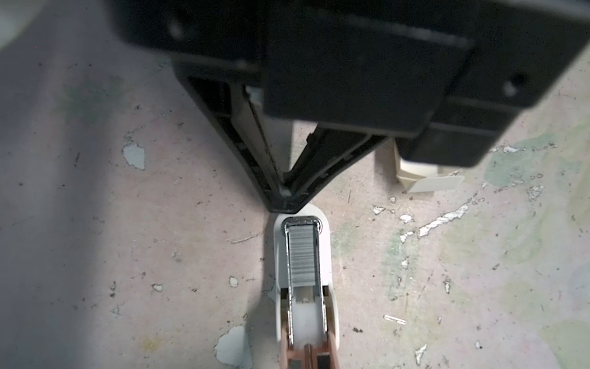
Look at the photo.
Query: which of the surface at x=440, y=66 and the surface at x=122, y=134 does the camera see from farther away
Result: the surface at x=122, y=134
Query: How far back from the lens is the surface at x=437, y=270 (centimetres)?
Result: 14.9 centimeters
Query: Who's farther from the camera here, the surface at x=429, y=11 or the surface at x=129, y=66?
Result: the surface at x=129, y=66
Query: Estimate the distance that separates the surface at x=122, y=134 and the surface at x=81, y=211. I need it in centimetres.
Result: 3.9 centimeters
